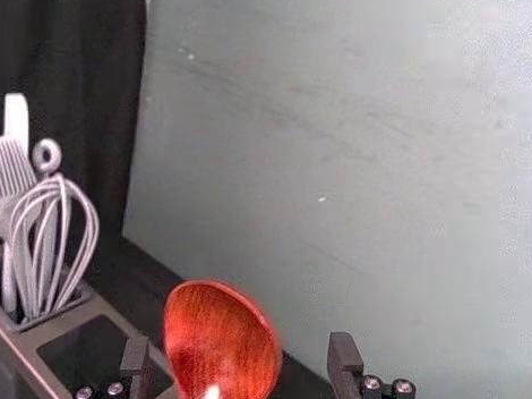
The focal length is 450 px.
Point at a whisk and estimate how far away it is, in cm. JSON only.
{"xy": [57, 189], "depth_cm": 23.4}
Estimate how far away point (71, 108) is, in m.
0.907
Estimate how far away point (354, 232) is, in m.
0.730
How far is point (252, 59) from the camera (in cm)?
75.9
